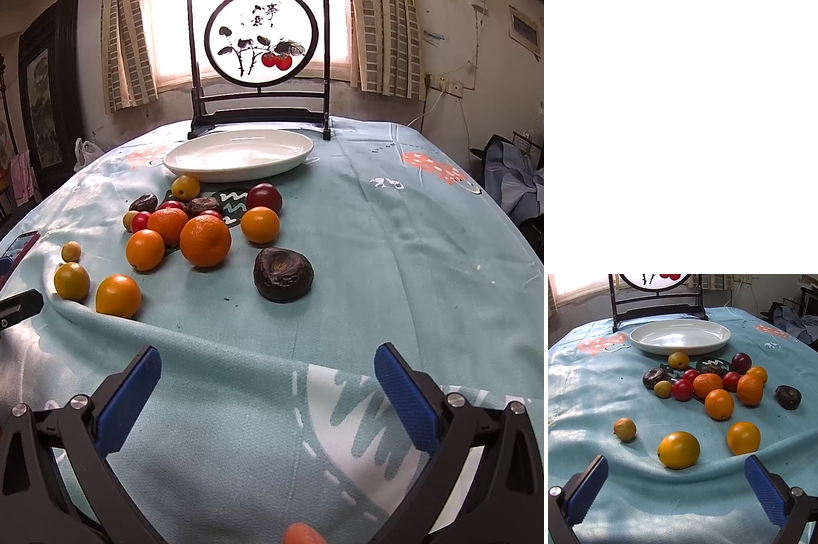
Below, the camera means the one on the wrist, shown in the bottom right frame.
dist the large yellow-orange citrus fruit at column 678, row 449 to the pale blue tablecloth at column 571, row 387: 25.5 centimeters.
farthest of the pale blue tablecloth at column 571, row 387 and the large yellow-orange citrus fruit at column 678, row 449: The pale blue tablecloth.
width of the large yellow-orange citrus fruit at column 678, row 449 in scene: 4.2 centimeters.
